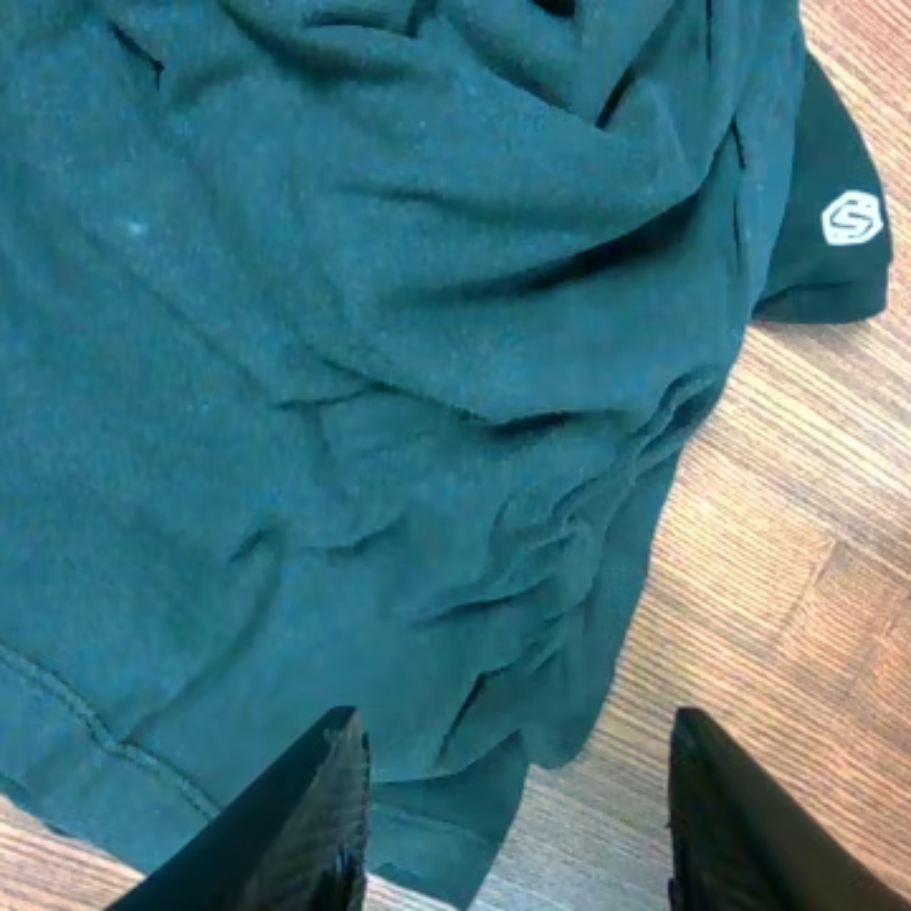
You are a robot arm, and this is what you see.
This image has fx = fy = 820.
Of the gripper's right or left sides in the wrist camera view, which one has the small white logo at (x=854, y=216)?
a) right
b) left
a
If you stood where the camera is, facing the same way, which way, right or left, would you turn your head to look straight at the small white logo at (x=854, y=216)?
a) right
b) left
a
